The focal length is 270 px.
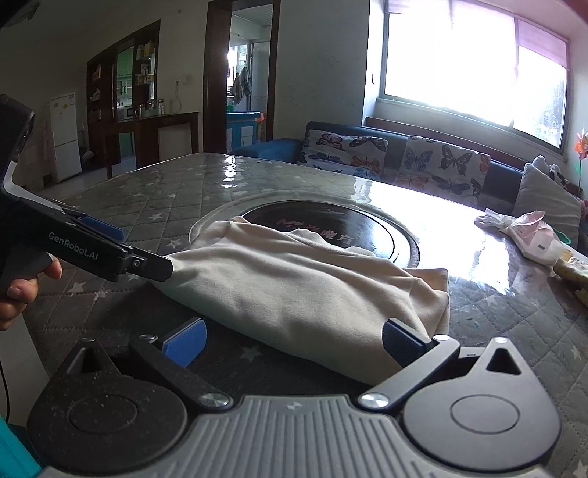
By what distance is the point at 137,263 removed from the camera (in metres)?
0.167

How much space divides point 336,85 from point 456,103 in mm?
1280

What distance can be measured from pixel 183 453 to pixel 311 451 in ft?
0.074

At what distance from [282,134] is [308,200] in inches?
77.44

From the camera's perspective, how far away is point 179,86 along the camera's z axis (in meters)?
2.434

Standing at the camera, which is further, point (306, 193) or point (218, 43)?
point (218, 43)

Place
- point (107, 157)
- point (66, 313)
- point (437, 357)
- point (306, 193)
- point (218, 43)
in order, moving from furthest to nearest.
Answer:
point (107, 157), point (218, 43), point (306, 193), point (66, 313), point (437, 357)

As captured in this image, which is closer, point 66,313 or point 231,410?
point 231,410

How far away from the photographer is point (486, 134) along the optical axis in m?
1.894

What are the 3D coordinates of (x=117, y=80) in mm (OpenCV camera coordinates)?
(-2967, -2914, 3158)

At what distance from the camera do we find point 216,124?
2.617m

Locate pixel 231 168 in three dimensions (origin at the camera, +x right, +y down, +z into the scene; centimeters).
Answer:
(-16.2, -22.1, 66.3)

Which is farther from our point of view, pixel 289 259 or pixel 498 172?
pixel 498 172

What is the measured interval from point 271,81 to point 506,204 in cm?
210.2

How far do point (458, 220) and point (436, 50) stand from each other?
2613 millimetres

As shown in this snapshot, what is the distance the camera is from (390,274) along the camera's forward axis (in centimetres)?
25.5

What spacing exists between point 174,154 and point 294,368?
323.5 centimetres

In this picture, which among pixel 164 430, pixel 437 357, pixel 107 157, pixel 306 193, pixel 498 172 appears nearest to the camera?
pixel 164 430

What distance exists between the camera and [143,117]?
241.2 cm

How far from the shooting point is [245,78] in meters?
3.604

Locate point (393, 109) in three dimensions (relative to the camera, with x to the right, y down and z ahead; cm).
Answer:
(94.3, -137.5, 220.7)

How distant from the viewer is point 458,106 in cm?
202.3

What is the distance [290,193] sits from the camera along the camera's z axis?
0.503 m
